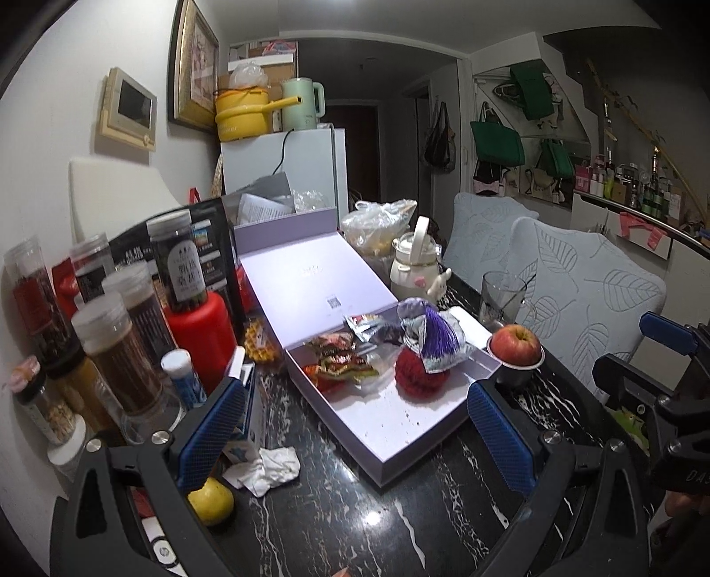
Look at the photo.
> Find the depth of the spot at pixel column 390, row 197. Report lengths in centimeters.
375.0 cm
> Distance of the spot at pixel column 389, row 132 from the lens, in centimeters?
327.4 cm
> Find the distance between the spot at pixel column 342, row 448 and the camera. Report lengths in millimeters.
298 mm
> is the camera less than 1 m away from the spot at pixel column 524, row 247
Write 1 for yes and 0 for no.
1
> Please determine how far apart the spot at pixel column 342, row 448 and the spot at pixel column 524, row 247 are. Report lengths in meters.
0.613 m
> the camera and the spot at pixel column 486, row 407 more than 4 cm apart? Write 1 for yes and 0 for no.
1
